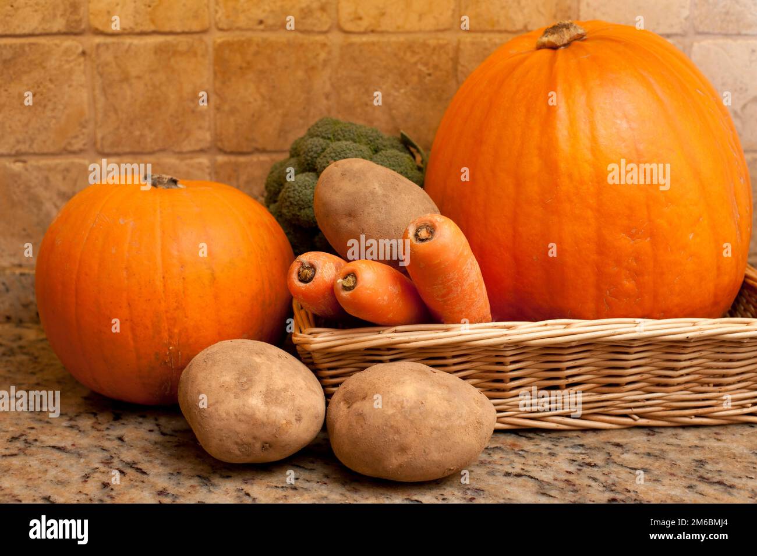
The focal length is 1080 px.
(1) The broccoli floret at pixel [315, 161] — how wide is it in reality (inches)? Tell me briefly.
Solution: Something like 4 in.
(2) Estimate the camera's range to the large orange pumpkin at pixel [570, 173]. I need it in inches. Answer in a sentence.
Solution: I'd say 30 in.
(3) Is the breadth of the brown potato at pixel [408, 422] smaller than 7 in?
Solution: Yes.
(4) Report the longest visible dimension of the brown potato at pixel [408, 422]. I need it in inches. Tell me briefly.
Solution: Somewhere around 4 in.
